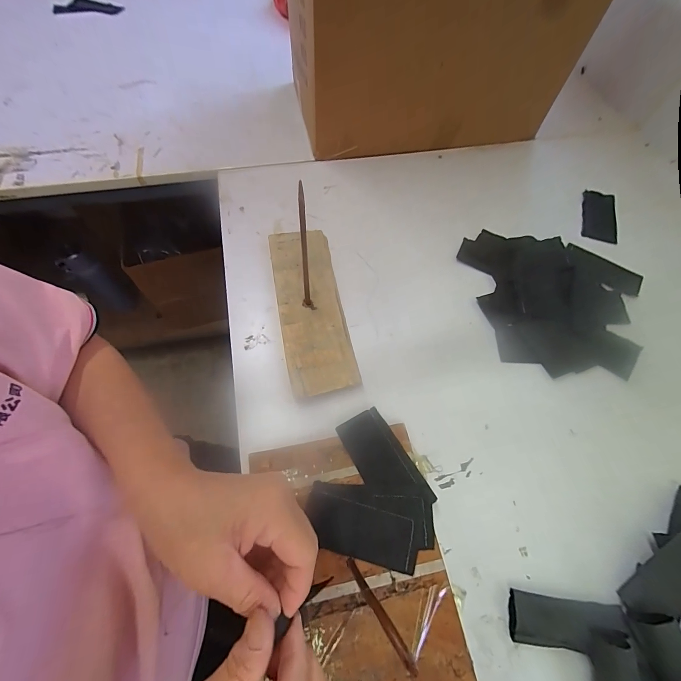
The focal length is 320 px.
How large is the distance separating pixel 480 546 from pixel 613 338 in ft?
1.090

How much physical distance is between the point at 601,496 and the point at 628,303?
29.3cm

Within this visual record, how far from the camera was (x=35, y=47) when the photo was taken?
3.317 ft

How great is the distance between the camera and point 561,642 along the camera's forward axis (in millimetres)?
288

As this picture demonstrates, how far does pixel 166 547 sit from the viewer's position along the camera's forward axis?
172mm

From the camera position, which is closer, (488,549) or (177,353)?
(488,549)

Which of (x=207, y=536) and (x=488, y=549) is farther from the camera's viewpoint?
(x=488, y=549)

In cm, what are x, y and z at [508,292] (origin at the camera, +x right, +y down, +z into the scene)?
(24.6, -7.0, 46.8)

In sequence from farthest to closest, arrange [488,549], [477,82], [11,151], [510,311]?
[11,151] > [477,82] > [510,311] > [488,549]

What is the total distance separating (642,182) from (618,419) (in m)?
0.507

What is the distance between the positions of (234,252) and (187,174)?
0.227 m

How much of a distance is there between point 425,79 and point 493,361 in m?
0.444

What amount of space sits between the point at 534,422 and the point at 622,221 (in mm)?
424

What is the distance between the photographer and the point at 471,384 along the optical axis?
40.4 centimetres

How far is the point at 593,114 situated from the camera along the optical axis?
70.7cm

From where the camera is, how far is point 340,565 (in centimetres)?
30.8

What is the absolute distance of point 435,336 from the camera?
43.9 cm

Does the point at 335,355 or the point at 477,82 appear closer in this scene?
the point at 335,355

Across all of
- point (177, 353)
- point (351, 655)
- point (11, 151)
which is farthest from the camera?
point (177, 353)

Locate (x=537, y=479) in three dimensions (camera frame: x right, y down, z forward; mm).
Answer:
(219, 155, 356)

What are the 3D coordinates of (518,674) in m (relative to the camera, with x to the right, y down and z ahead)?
(0.158, 0.297, 0.283)

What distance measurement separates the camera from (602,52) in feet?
2.398

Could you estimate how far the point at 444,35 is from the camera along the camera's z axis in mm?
448
